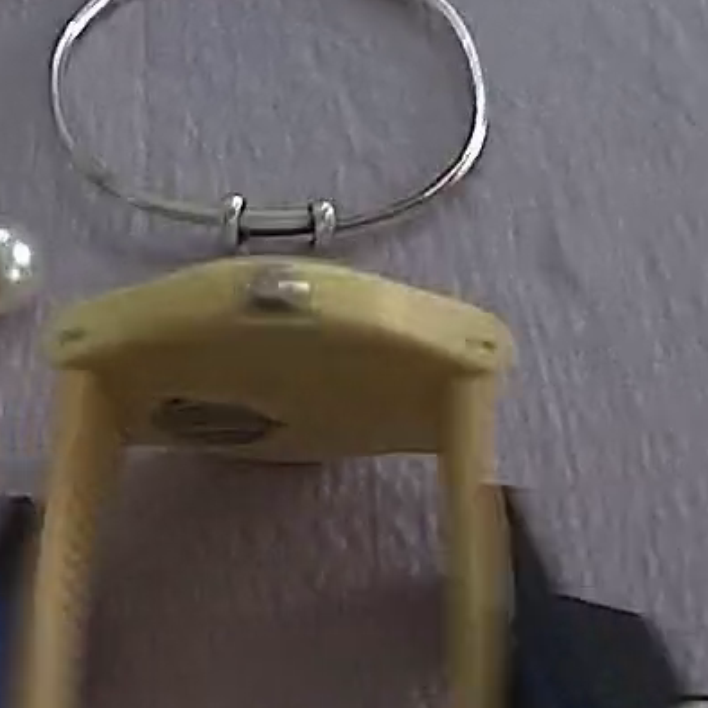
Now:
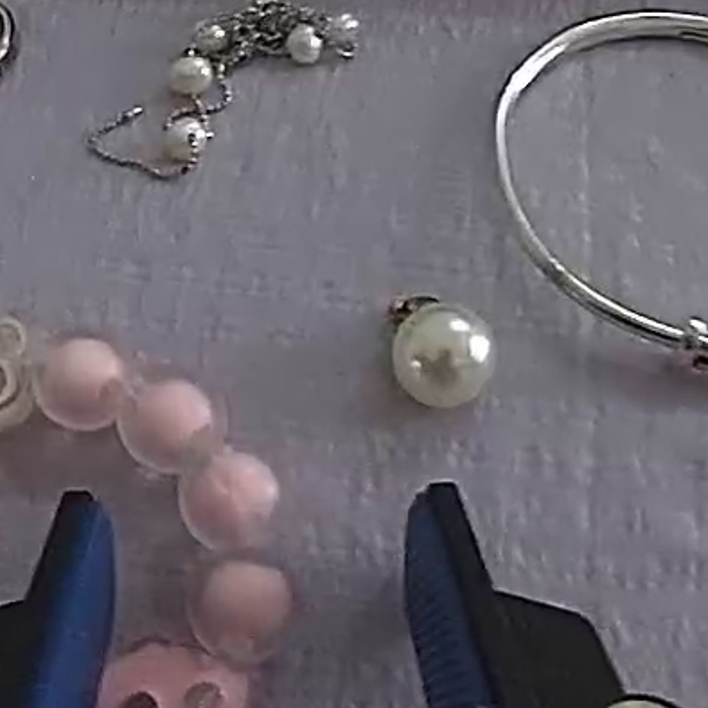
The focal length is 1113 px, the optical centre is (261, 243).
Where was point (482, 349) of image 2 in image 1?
[25, 254]
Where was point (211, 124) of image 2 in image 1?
out of view
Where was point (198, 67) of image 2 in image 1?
out of view
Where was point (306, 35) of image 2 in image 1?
out of view
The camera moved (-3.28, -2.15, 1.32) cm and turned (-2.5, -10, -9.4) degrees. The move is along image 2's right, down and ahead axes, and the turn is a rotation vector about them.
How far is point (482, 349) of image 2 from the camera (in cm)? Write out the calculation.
In image 1: (25, 254)
Lens distortion: small
Without the rotation = (25, 254) rotated by (2.5, 10, 9.4) degrees = (227, 184)
Shift in x = 227 - 482 = -255 px
Pixels from centre = 227 - 261 = -34 px
Depth = (focal length · move right - pixels from centre · move ahead) / shift = (1113 · (-3.28) - (-34) · 1.32) / (-255) = (-3650.64 - (-44.88)) / (-255) = -3605.76 / (-255) = 14.1 cm
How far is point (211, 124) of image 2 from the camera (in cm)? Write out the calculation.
In image 1: out of view, so can't triangulate
Depth by eye ≈ 17.4 cm
